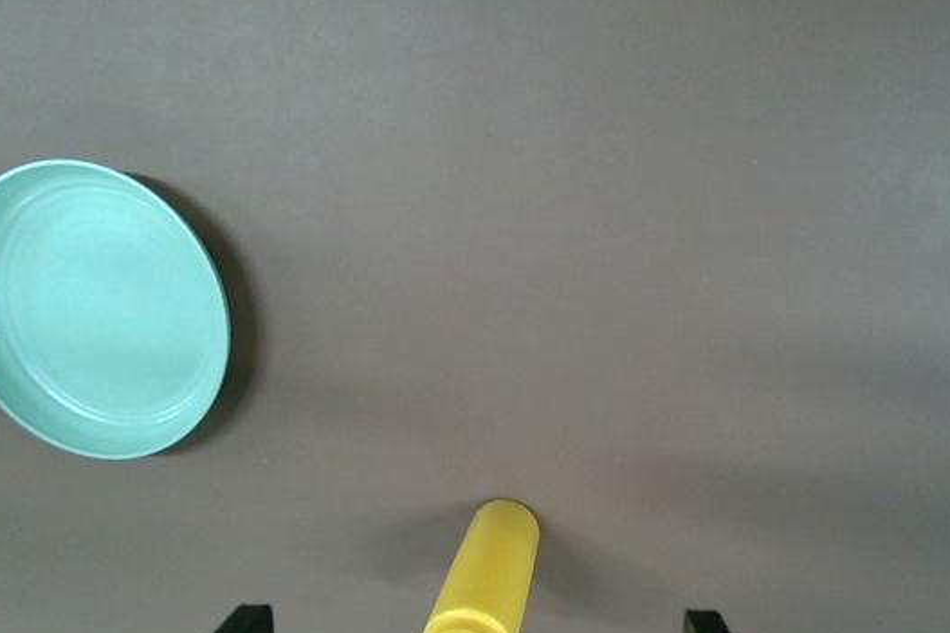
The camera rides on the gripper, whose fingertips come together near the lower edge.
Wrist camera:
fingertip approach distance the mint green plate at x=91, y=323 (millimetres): 325
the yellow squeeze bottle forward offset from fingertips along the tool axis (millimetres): 175
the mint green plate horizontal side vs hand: left
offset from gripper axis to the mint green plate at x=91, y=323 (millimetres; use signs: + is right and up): (-290, 55)
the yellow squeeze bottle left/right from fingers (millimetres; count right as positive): -14
